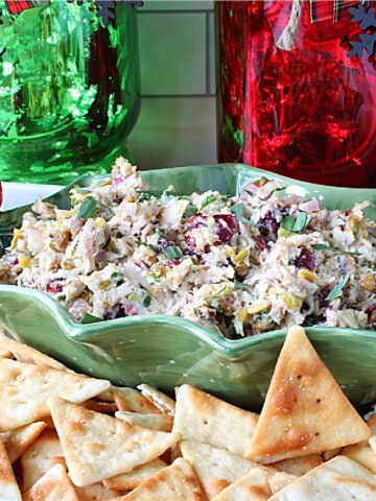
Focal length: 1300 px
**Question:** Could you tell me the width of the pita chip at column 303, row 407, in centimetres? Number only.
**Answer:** 4.5

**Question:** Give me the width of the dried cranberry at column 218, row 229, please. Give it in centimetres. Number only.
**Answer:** 1.1

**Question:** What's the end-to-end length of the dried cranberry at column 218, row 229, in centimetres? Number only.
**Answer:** 2.1

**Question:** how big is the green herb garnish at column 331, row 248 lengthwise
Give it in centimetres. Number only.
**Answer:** 2.0

